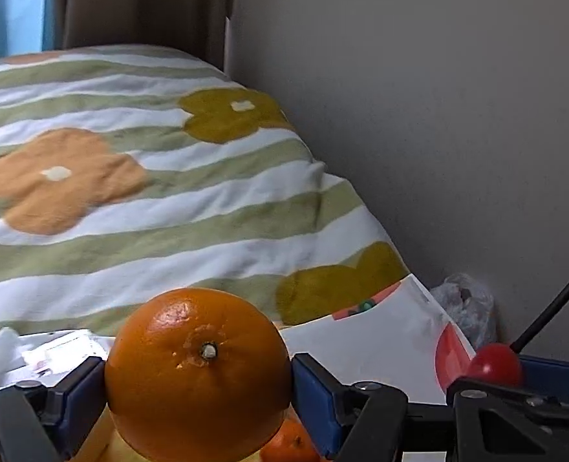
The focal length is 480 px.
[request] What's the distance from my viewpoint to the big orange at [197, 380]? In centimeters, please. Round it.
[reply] 12 centimeters
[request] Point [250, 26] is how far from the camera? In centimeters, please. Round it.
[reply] 126 centimeters
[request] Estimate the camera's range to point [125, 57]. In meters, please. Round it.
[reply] 1.11 meters
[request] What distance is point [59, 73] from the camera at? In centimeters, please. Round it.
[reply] 95 centimeters
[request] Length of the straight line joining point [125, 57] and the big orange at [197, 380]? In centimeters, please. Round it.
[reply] 116 centimeters
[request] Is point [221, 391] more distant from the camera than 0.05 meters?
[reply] Yes
